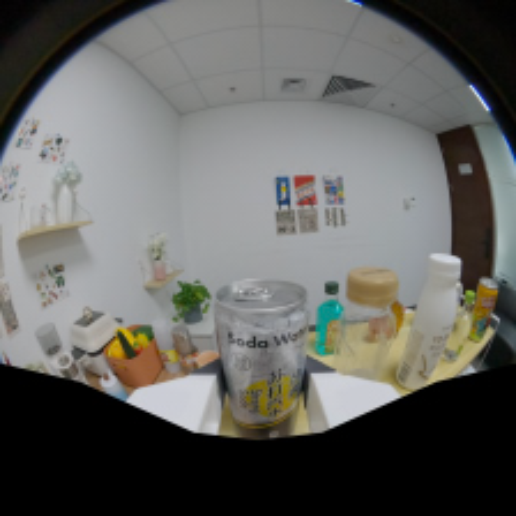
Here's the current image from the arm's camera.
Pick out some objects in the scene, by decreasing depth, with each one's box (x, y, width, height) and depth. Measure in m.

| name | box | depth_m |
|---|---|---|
| red poster | [295, 175, 23, 30] | 1.808 |
| green potted plant | [173, 281, 39, 44] | 1.281 |
| white flower vase | [154, 260, 12, 21] | 1.251 |
| white bottle | [152, 318, 28, 55] | 0.586 |
| brown basket | [104, 325, 60, 62] | 0.508 |
| white bottle | [99, 371, 30, 30] | 0.386 |
| green mouthwash bottle | [316, 281, 27, 74] | 0.230 |
| clear jar with lid | [334, 267, 69, 113] | 0.117 |

